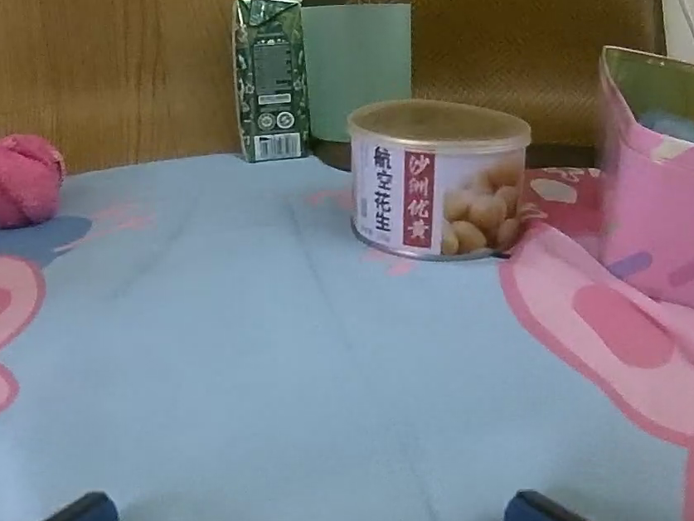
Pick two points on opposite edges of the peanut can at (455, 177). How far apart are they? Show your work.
Real span ≈ 7.5 cm
Edges: (352, 182), (523, 174)
Apparent span = √((523 − 352)² + (182 − 174)²) = 171 px
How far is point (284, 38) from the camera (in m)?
0.374
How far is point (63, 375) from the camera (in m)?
0.196
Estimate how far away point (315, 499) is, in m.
0.154
